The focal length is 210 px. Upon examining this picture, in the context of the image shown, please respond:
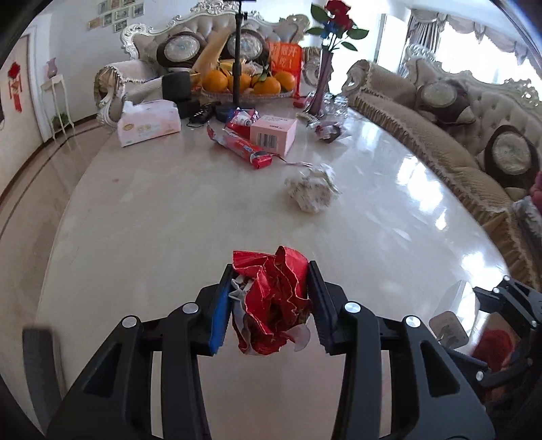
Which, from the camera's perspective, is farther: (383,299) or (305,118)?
(305,118)

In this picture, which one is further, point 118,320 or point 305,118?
point 305,118

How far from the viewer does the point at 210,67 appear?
0.523 m

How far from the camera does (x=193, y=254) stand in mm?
193

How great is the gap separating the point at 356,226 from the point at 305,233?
0.067 metres

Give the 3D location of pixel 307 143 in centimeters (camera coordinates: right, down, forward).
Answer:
(7.2, -14.8, 38.1)

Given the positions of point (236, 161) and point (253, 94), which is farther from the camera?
point (253, 94)

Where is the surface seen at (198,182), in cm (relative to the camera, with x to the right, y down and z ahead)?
(-9.9, -5.1, 27.1)

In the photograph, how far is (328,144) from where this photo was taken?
1.280 feet

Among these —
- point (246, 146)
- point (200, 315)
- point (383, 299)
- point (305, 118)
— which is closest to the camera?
point (200, 315)

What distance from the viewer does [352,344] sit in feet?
0.192

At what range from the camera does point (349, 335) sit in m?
0.064

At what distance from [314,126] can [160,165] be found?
0.297m

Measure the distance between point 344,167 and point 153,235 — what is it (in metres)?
0.303

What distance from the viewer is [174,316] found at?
0.071 metres

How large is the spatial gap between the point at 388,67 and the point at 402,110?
7.757ft

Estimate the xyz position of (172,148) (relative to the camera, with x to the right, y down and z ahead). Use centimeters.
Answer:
(-17.9, -13.1, 33.7)

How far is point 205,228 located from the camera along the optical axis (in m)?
0.217

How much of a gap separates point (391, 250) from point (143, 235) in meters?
0.284

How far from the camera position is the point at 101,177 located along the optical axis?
269 mm

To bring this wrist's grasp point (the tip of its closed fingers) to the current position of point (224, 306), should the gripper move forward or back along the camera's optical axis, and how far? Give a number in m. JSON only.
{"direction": "back", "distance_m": 0.045}

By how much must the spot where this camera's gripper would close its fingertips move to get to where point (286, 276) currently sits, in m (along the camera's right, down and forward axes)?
(0.008, -0.008, -0.035)

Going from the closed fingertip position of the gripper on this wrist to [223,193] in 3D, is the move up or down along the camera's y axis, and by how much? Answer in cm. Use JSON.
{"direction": "up", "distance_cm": 6.9}

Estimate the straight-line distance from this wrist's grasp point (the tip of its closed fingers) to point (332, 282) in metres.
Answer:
0.083

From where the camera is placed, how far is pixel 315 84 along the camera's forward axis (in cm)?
118.2

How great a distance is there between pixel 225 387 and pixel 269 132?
12.73 inches

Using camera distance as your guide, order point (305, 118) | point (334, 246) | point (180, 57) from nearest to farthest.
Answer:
point (334, 246)
point (305, 118)
point (180, 57)
